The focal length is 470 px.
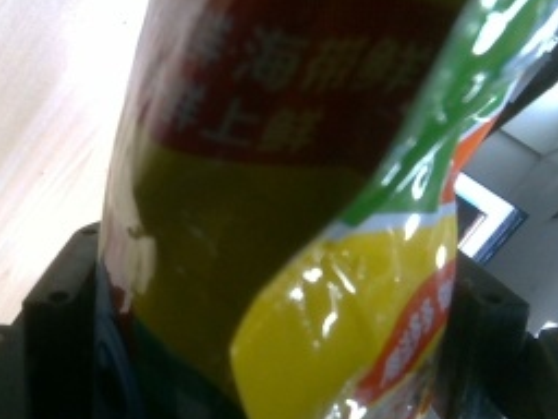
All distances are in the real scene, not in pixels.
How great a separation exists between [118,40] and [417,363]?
0.728ft

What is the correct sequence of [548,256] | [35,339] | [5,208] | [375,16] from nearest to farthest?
[375,16] < [35,339] < [5,208] < [548,256]

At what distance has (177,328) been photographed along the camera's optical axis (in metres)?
0.062

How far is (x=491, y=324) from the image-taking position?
0.277 ft

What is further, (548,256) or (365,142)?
(548,256)

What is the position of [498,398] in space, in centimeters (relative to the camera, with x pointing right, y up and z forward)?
(3.7, -3.2, 8.6)

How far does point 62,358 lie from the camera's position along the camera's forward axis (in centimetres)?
7.4

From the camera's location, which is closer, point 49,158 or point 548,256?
point 49,158

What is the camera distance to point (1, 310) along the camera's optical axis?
31.2cm

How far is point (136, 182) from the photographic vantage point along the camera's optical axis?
0.198 feet

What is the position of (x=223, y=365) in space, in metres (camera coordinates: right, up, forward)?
(-0.007, -0.021, 0.061)

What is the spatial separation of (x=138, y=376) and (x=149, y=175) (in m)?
0.030

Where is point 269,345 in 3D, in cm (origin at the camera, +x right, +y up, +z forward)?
(-0.1, -1.8, 6.2)

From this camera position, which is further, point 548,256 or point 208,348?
point 548,256

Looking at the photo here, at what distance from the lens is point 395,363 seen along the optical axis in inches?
2.92

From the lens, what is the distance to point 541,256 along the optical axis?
3625 mm

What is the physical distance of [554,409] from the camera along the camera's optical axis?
0.071m

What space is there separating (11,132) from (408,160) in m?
0.210

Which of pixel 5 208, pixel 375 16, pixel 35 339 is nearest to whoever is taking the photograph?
pixel 375 16

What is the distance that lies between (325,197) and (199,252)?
17 mm

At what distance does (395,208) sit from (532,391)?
0.040 metres

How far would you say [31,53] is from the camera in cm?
19.3
